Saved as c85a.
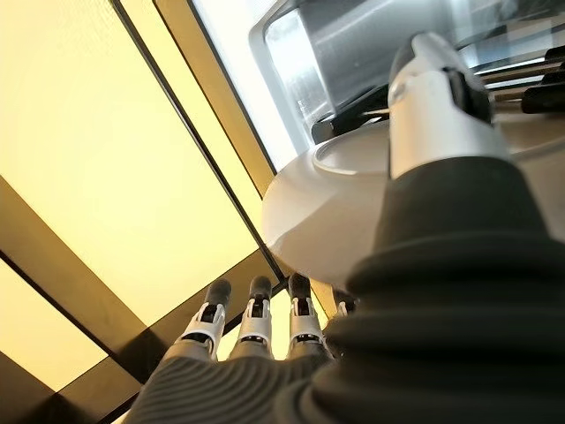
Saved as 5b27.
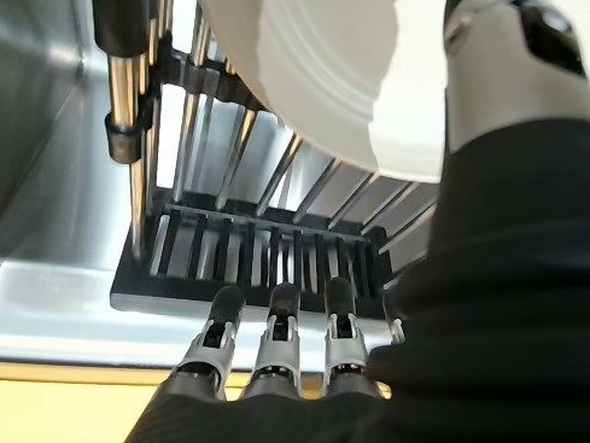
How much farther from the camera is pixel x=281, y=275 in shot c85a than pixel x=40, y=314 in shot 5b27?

14.5 cm

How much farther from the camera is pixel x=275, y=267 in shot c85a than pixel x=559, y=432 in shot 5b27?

32.9 cm

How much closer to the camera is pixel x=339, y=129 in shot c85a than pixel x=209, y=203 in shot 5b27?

3.3 cm

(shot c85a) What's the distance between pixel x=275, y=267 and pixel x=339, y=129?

About 21.5 cm

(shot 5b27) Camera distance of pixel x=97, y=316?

About 23.6 cm

